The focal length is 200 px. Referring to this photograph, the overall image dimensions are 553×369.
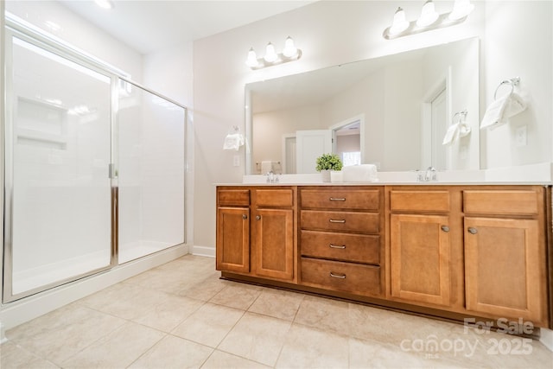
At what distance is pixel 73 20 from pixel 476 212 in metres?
4.07

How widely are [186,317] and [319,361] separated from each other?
33.9 inches

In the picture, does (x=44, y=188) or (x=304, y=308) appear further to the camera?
(x=44, y=188)

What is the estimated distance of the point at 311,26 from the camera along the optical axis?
2.03 metres

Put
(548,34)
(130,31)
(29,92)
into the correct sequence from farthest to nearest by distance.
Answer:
(130,31) > (29,92) > (548,34)

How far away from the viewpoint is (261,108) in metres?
2.22

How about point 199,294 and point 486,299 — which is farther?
point 199,294

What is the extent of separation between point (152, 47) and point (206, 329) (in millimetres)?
3462

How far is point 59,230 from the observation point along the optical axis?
6.70 feet

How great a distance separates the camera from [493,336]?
1119 millimetres

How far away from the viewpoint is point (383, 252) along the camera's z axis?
132 cm

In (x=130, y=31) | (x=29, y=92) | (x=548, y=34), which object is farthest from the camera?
(x=130, y=31)

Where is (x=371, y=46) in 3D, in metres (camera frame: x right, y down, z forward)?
(0.87, -1.28, 1.83)

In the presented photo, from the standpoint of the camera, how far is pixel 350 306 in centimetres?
141

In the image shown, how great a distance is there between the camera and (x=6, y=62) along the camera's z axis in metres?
1.28

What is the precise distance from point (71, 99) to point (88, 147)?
54 centimetres

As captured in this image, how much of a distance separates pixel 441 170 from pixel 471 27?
115cm

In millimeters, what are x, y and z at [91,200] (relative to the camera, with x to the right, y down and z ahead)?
(-1980, 166, 2115)

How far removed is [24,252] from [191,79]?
2450mm

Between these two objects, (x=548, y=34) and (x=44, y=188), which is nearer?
(x=548, y=34)

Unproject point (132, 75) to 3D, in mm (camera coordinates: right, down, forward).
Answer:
(-2034, -1539, 2799)

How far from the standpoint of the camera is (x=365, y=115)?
71.0 inches

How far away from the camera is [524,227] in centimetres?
105
